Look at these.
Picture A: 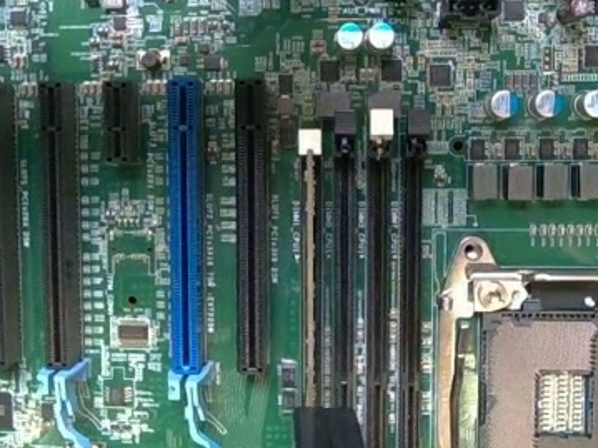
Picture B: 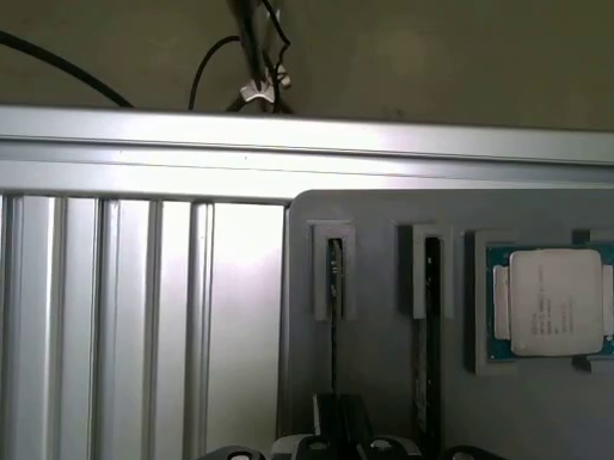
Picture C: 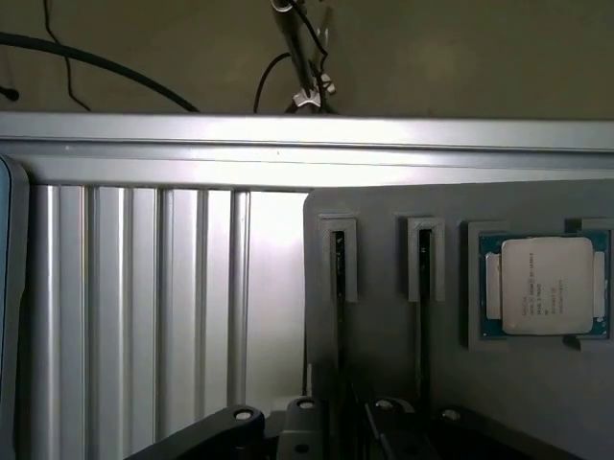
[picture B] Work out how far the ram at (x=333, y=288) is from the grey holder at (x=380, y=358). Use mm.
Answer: Approximately 43 mm
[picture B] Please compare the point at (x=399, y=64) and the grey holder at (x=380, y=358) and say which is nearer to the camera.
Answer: The grey holder at (x=380, y=358)
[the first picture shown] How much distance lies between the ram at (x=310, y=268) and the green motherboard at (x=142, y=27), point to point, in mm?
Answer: Approximately 92 mm
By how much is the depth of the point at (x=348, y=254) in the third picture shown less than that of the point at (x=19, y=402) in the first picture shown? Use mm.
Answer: 51 mm
